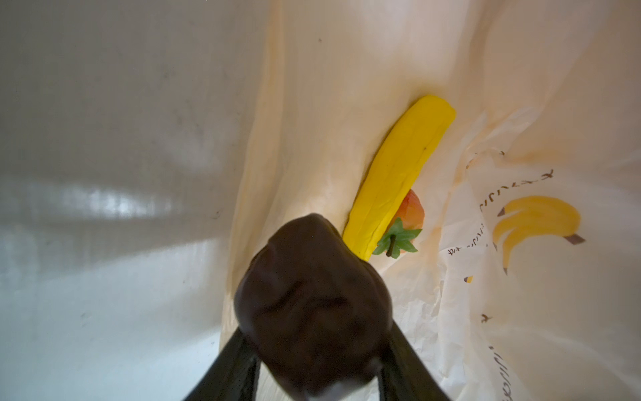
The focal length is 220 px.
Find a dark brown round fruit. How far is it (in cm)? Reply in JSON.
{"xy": [312, 304], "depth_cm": 6.9}
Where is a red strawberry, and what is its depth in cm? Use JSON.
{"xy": [411, 214], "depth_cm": 20.4}
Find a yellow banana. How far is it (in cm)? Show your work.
Location: (399, 169)
Endpoints: (372, 161), (412, 185)
Size in the image = sqrt((412 - 372)^2 + (185 - 161)^2) = 47 px
Actual size ≈ 3.5 cm
Depth = focal length * actual size / size in the image = 220 * 3.5 / 47 = 16.4 cm
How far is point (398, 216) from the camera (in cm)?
19.5
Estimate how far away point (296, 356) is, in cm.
6.7
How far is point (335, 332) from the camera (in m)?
0.067
